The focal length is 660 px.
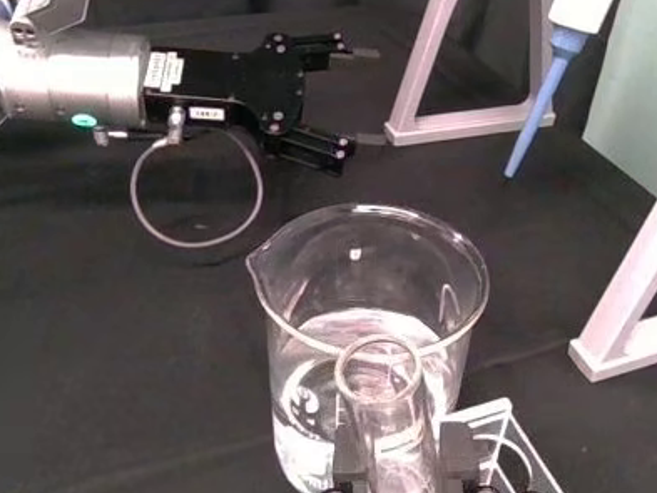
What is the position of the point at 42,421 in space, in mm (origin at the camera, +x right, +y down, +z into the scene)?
(-151, 93, 352)

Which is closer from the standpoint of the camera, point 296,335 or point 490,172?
point 296,335

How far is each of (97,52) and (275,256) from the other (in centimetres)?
19.5

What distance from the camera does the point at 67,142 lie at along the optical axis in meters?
0.57

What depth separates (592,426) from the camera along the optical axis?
0.36 metres

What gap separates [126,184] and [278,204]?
12.3 centimetres

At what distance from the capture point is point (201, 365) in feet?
1.26

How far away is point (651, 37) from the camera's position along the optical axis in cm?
84.3

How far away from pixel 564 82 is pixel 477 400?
0.60m

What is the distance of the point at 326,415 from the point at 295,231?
0.08 meters

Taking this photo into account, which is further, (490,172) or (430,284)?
(490,172)

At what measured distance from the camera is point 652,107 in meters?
0.88

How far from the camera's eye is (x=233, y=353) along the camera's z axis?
1.282 ft

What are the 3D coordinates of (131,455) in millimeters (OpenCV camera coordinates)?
(-100, 106, 338)

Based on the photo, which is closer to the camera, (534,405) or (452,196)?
(534,405)

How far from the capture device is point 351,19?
828 mm

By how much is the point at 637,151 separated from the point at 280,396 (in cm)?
81.3

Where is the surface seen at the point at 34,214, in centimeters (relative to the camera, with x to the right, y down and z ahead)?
(-21.7, -2.3, 49.2)

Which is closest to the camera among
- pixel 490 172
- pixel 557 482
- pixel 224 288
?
pixel 557 482

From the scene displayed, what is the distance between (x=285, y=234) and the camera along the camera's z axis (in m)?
0.28

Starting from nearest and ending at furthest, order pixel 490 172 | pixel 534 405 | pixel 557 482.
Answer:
pixel 557 482, pixel 534 405, pixel 490 172

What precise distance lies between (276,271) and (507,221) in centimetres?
28.0

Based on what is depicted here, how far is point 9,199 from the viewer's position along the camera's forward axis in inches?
19.91
